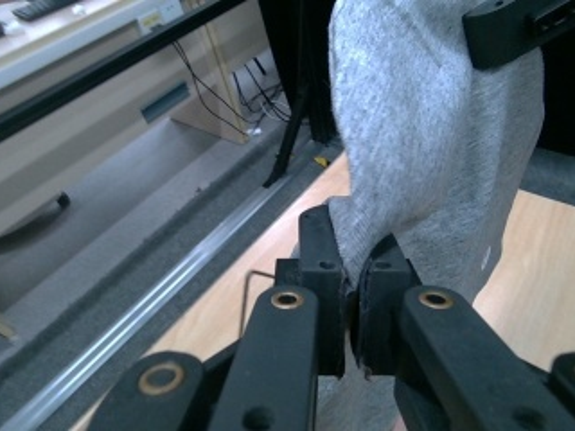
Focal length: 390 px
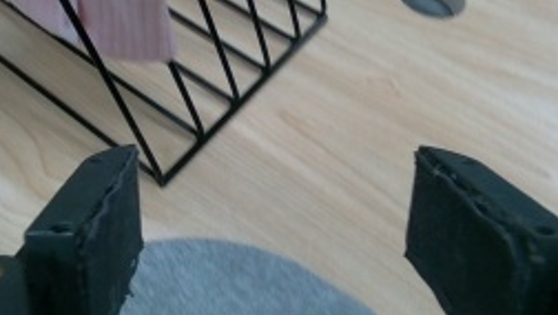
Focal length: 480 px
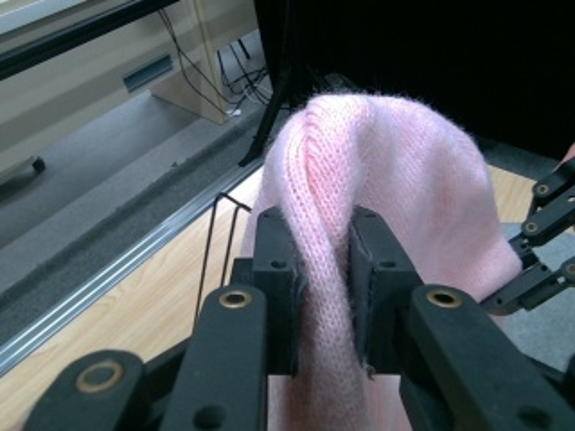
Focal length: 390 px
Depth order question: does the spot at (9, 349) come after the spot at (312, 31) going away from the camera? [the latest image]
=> no
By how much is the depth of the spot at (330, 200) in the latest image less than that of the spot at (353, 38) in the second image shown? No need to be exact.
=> 215 mm
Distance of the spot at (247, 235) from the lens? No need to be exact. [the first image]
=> 1420 mm
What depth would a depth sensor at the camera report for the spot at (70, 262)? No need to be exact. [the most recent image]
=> 1321 mm
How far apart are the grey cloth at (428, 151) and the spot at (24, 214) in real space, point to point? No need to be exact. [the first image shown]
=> 1414 mm
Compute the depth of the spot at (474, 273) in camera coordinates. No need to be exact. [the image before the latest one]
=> 82 mm
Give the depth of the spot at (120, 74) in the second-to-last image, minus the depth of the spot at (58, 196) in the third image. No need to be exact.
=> -1292 mm
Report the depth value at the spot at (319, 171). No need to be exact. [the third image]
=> 99 mm
